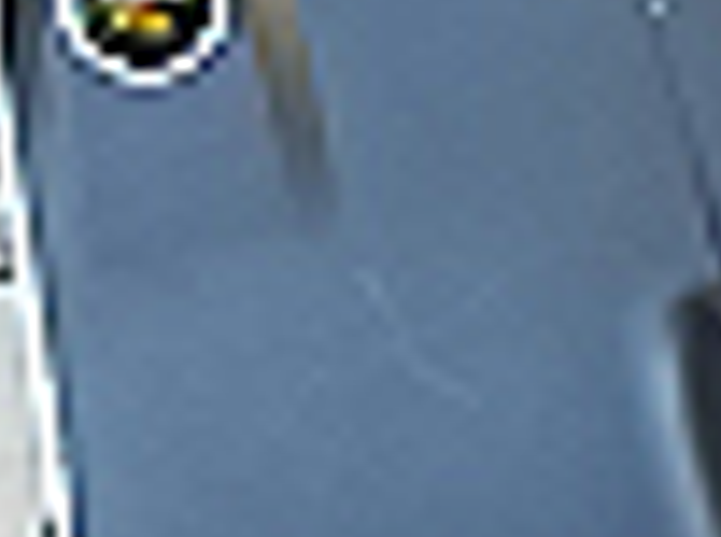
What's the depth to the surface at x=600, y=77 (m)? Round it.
0.46 m.

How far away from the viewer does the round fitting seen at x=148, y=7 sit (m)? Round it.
0.45 m.

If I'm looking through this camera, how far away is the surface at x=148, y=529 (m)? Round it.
0.42 m.

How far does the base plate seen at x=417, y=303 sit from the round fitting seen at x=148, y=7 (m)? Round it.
0.14 m.

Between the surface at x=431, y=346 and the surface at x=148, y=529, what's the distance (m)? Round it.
0.11 m.

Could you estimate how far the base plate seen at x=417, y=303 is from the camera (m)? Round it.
0.44 m.

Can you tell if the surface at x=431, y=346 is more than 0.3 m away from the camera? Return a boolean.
True

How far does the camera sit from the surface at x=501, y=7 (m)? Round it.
0.47 m.

